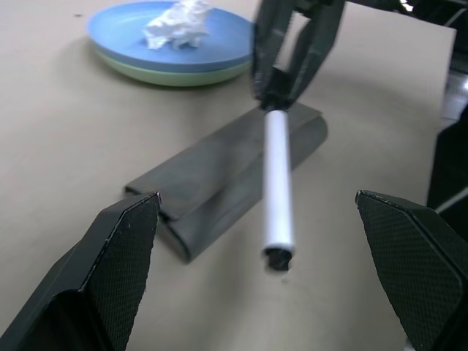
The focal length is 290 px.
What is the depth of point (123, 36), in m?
0.304
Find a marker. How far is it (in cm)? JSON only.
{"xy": [277, 183], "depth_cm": 11.7}
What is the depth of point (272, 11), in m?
0.135
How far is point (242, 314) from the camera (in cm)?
13.6
